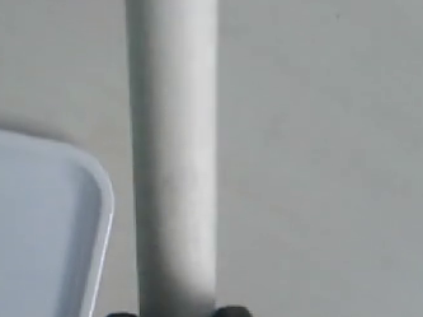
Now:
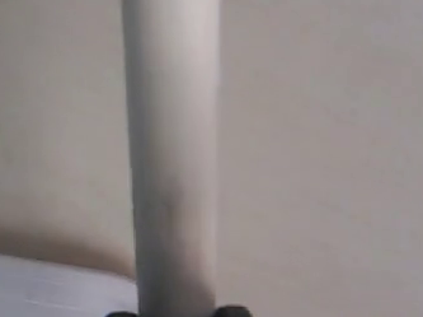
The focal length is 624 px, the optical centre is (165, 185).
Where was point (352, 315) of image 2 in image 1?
[223, 187]
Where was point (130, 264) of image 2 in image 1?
[82, 148]
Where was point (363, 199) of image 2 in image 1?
[231, 111]
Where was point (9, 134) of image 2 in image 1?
[7, 55]
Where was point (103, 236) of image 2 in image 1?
[65, 129]
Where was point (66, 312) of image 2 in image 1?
[33, 183]
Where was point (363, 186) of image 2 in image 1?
[231, 103]
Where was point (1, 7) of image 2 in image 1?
out of view
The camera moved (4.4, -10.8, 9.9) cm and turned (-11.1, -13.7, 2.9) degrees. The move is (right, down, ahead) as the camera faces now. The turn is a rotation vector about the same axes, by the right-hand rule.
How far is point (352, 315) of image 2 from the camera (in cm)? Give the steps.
Match in image 1: (223, 187)
Lens distortion: small
With the camera's turn undone = (223, 187) rotated by (11.1, 13.7, -2.9) degrees = (380, 54)
Shift in y = 54 - 315 = -261 px
Pixels from centre = 54 - 185 = -131 px
Depth = (focal length · move down - pixels from centre · move ahead) / shift = (624 · (-10.8) - (-131) · 9.9) / (-261) = (-6739.2 - (-1296.9)) / (-261) = -5442.3 / (-261) = 20.9 cm
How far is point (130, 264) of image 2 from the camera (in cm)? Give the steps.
Match in image 1: (82, 148)
Lens distortion: small
With the camera's turn undone = (82, 148) rotated by (11.1, 13.7, -2.9) degrees = (227, 24)
Shift in y = 24 - 264 = -240 px
Pixels from centre = 24 - 185 = -161 px
Depth = (focal length · move down - pixels from centre · move ahead) / shift = (624 · (-10.8) - (-161) · 9.9) / (-240) = (-6739.2 - (-1593.9)) / (-240) = -5145.3 / (-240) = 21.4 cm
